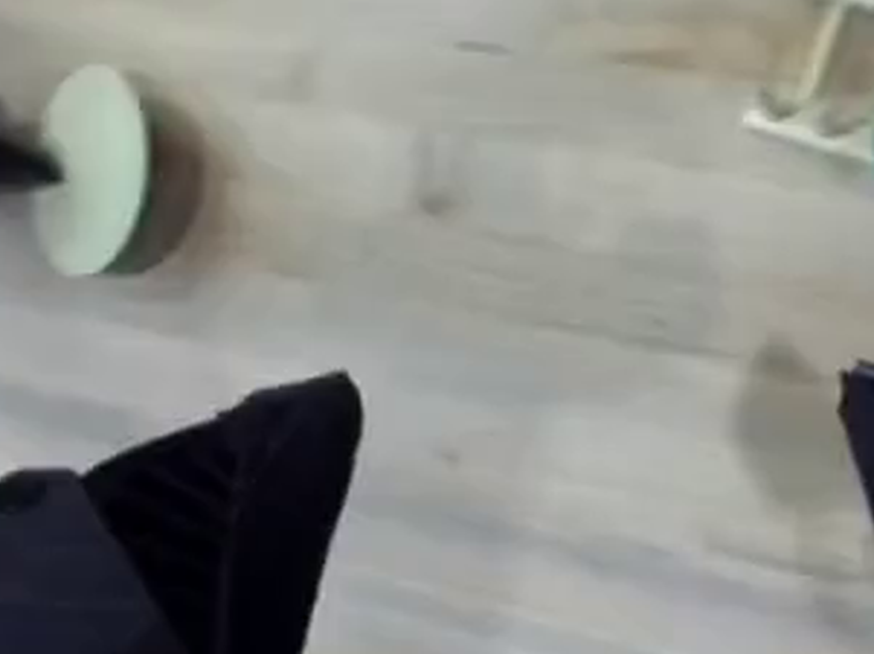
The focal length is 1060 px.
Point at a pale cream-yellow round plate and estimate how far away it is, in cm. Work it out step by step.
Position in the image: (88, 213)
Edges: (83, 273), (105, 68)
Size in the image = √((105 - 83)² + (273 - 68)²) = 206 px
Actual size ≈ 11.4 cm
Depth = focal length × actual size / size in the image = 1060 × 11.4 / 206 = 58.7 cm
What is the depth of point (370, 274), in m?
0.56
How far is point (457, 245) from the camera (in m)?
0.55
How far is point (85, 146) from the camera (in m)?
0.59
